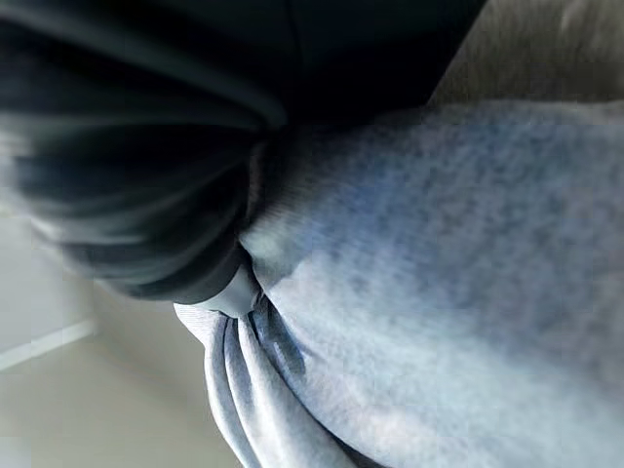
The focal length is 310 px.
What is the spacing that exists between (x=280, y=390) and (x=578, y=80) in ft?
0.33

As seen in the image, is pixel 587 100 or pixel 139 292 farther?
pixel 139 292

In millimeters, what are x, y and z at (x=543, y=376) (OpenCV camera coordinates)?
(47, 24, 58)

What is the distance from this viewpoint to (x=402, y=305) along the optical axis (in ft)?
0.24

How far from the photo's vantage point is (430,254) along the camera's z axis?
0.07 meters

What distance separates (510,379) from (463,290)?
0.065 ft

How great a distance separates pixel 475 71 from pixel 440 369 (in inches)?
2.86

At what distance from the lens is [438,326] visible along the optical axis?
0.07 meters

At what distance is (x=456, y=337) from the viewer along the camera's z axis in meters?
0.07

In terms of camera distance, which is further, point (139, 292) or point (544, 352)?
point (139, 292)

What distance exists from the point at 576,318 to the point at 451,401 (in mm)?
34

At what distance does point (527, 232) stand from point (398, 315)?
32mm

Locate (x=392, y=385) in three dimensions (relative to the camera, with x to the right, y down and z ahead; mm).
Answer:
(26, 37, 84)

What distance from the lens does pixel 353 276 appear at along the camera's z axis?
78 millimetres

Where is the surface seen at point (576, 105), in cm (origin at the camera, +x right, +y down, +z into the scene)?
(5.1, -2.6, 5.5)

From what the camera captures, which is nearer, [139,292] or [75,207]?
[75,207]

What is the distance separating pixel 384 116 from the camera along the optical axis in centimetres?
7.2

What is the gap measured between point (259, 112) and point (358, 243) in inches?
1.43

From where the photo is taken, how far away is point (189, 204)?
71 mm

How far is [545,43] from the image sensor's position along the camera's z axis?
0.06 metres

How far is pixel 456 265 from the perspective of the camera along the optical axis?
67mm
